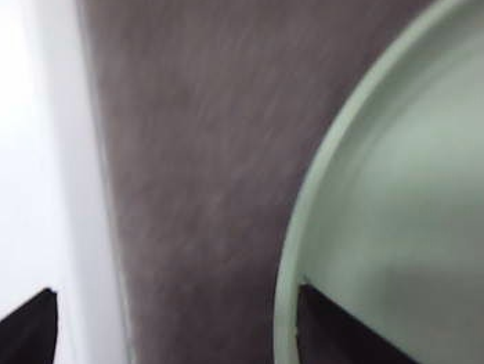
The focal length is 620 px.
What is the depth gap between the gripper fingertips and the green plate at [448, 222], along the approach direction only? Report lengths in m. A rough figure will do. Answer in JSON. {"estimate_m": 0.07}
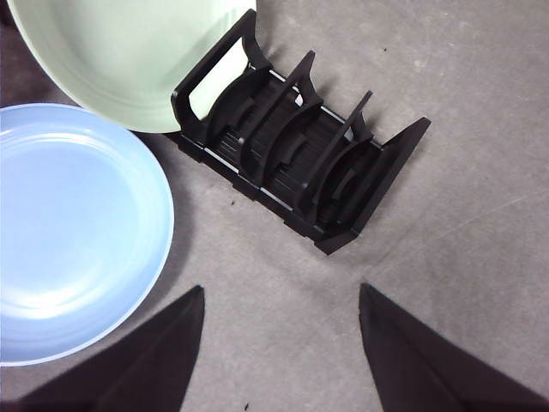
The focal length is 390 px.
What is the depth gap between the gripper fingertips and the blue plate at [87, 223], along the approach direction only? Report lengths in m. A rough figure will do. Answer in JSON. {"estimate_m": 0.18}
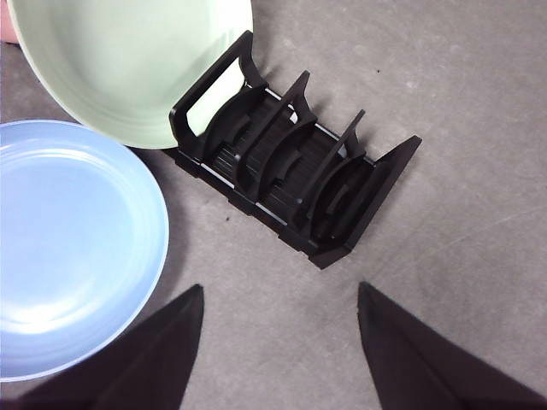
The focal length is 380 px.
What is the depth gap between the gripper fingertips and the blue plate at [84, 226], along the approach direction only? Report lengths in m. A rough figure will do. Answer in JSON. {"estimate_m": 0.19}
